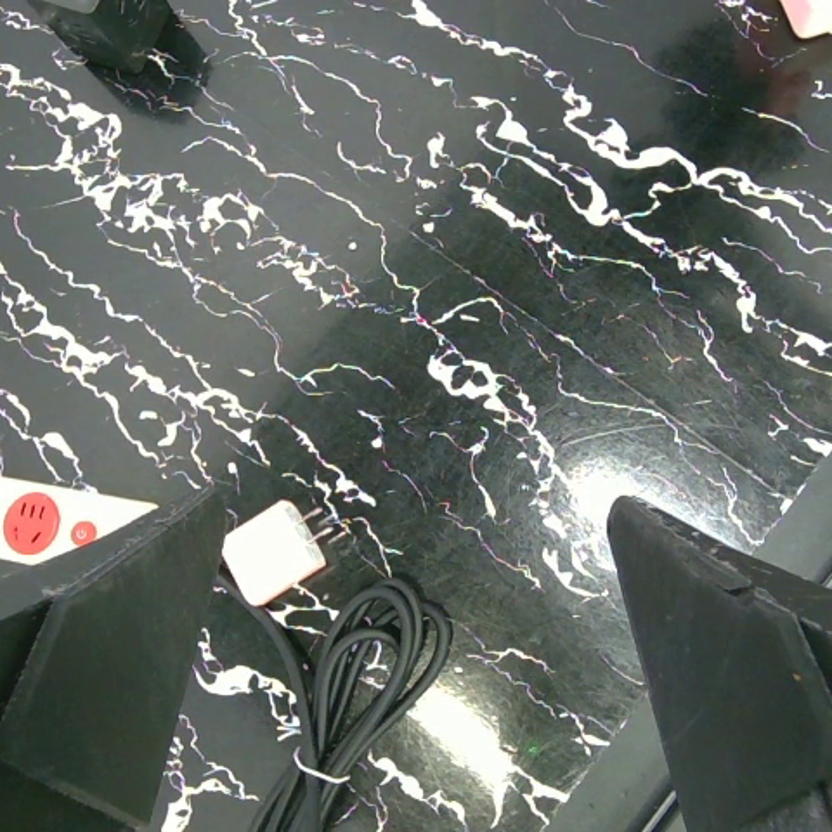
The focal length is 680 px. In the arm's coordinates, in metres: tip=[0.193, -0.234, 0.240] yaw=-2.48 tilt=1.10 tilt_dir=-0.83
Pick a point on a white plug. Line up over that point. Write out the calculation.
White plug: pixel (278, 552)
Where the gripper would land: (490, 551)
Offset right in the image ≈ -0.112 m
Offset up in the image ≈ -0.001 m
Image right, in the arm's axes = (cos(yaw), sin(yaw)) = (cos(-2.48), sin(-2.48)) = (-0.789, -0.614)
Image up, in the arm's axes = (-sin(yaw), cos(yaw)) = (0.614, -0.789)
Move = offset right × image right + offset up × image up = -0.112 × (-0.789, -0.614) + (-0.001) × (0.614, -0.789) = (0.088, 0.070) m
Goal = tip + move = (0.193, -0.234) + (0.088, 0.070) = (0.281, -0.164) m
Distance to move = √(0.088² + 0.070²) = 0.112 m
Lined up already (within 0.02 m)? 0.112 ≥ 0.02, so no
